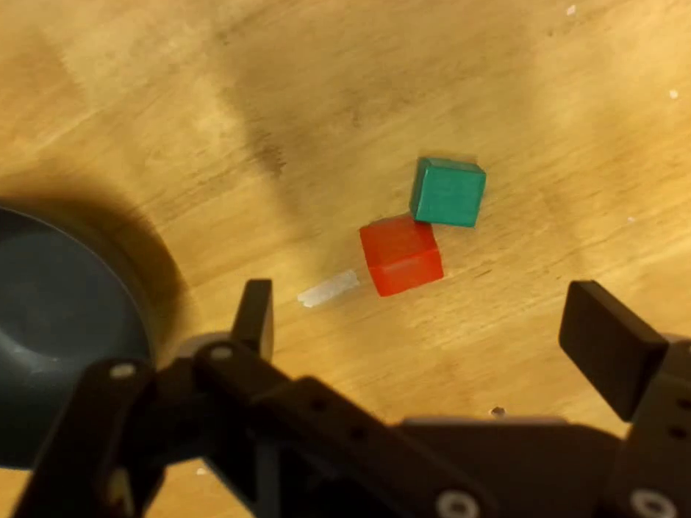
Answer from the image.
- pixel [115, 448] depth: 84 millimetres.
- farther one between pixel [178, 471] and pixel [6, 34]: Pixel [178, 471].
- depth order pixel [267, 156] vs pixel [84, 463] - farther: Pixel [267, 156].
- estimated depth of pixel [425, 139]: 320 millimetres.
- pixel [492, 29] depth estimate: 299 millimetres.
